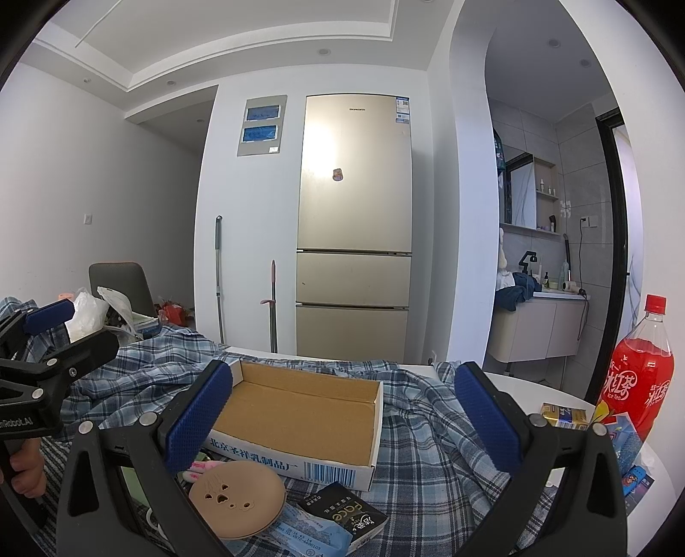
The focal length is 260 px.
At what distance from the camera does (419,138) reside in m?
1.58

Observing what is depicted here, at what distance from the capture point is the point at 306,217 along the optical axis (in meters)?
1.18

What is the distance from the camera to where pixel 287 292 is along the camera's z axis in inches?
68.97

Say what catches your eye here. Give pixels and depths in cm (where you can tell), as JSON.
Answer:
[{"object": "red drink bottle", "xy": [642, 377]}, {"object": "empty cardboard box", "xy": [300, 416], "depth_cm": 33.4}, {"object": "blue plaid cloth", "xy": [428, 450], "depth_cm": 26.1}]

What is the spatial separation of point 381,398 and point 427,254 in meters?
1.50

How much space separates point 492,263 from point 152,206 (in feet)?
11.28

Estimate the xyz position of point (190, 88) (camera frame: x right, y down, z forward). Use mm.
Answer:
(-1408, -1841, 1620)

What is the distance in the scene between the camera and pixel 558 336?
1.22 meters

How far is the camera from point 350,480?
20.1cm

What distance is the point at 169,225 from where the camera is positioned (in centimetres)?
283.3

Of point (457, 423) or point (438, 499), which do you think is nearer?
point (438, 499)

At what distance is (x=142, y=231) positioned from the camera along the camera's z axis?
237.8 cm

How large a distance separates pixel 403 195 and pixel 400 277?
0.38 m

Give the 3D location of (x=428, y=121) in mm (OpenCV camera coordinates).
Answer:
(632, -1192, 1561)

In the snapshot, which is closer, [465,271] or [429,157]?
[465,271]

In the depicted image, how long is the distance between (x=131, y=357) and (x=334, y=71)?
2.17 metres

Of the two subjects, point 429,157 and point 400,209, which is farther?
point 429,157

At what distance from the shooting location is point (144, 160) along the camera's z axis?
7.149ft
